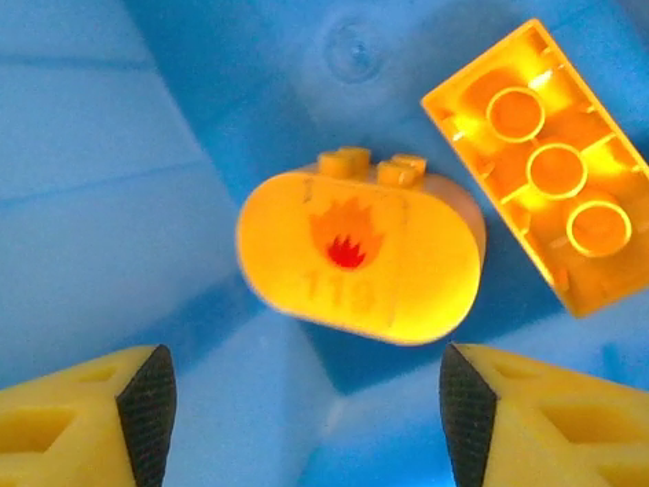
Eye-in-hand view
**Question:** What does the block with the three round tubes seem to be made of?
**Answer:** It seems to be made of plastic.

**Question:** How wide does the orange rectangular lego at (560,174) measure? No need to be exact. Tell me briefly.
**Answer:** The width of the orange rectangular lego at (560,174) is 0.03 m.

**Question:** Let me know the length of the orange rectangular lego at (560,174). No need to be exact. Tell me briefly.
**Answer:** The physical length of the orange rectangular lego at (560,174) comes to roughly 0.06 m.

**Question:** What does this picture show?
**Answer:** It shows a rounded orange block with a flame print and a rectangular orange block on a blue surface, with yellow gripper fingers in front.

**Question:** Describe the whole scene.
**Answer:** Two orange toy building blocks lie on a blue surface with angled sides, which looks like the inside of a bin. One block is rounded with a flame printed on it, and the other is rectangular with its hollow underside showing. Two yellow gripper fingers with dark pads reach in from the bottom corners.

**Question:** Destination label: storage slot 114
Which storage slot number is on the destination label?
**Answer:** Slot 114

